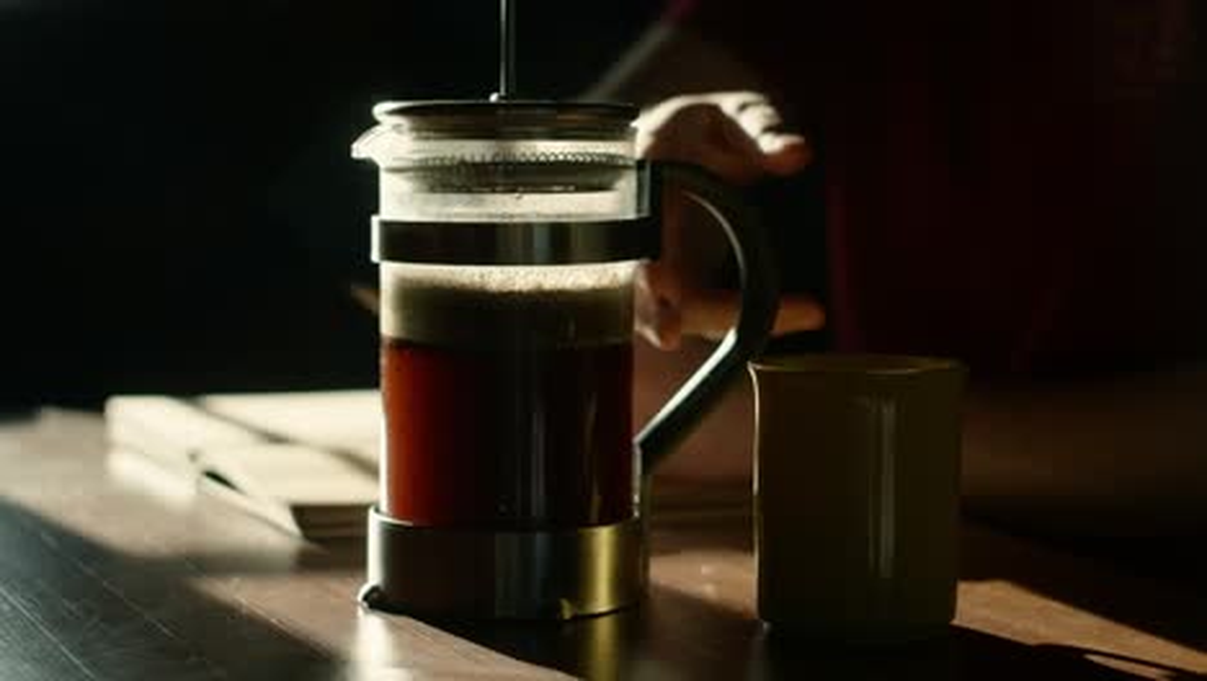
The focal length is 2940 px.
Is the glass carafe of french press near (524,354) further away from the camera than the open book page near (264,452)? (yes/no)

no

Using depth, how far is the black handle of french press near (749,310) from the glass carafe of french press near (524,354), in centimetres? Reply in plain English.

Approximately 9.4 cm.

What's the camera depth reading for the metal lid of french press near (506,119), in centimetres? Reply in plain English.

Somewhere near 104.9 cm.

